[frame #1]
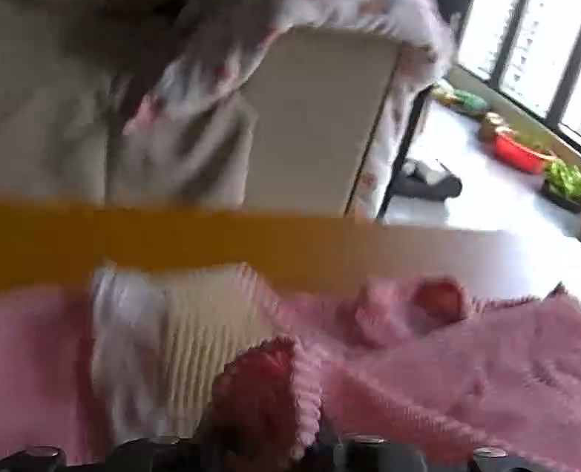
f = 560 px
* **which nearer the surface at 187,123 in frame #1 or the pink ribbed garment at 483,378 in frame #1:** The pink ribbed garment at 483,378 in frame #1
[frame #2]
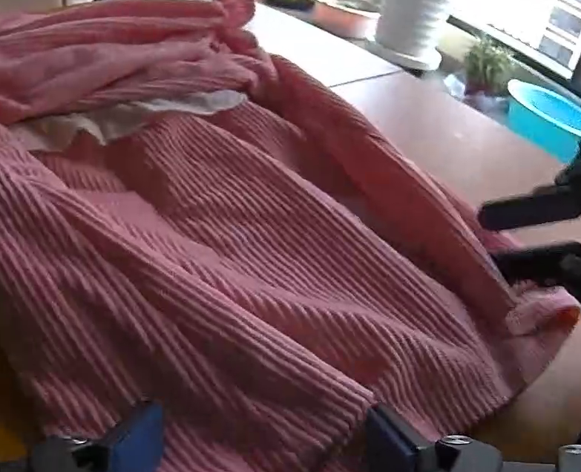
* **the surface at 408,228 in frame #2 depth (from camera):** 0.8 ft
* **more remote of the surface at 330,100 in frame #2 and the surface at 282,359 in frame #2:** The surface at 330,100 in frame #2
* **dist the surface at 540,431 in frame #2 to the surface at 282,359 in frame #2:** 0.4 ft
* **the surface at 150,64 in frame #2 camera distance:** 1.0 ft
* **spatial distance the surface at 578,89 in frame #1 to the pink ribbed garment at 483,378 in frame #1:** 9.3 ft
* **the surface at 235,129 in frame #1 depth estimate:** 2.6 ft
